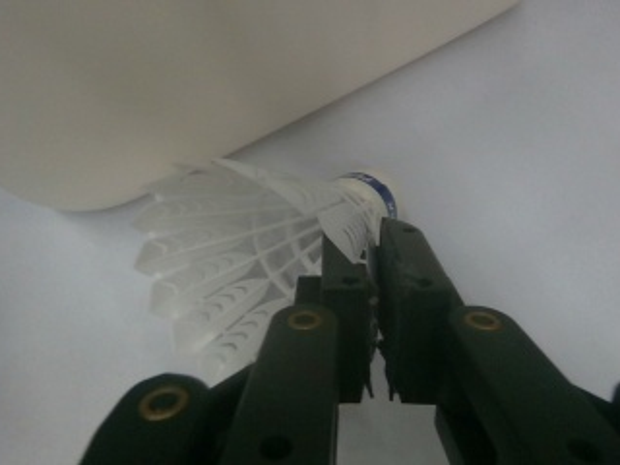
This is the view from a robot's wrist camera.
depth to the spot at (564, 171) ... 172 millimeters.
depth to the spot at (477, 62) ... 189 millimeters.
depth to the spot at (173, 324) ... 128 millimeters.
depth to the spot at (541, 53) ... 195 millimeters.
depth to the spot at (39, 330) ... 136 millimeters.
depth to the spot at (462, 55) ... 191 millimeters.
